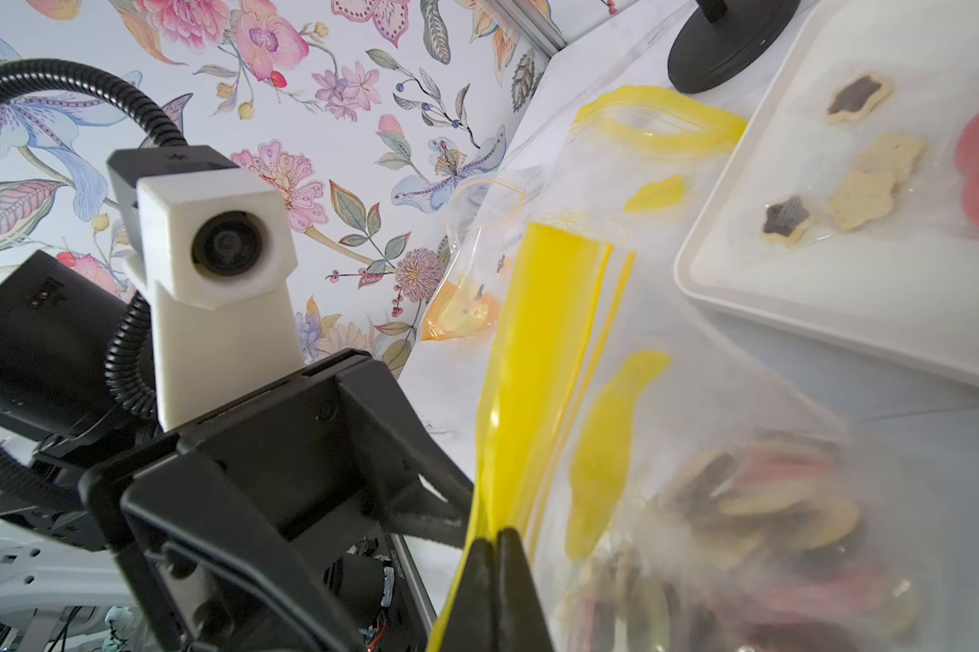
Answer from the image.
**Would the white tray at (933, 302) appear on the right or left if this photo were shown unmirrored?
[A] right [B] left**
A

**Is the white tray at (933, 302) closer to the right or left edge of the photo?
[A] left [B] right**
B

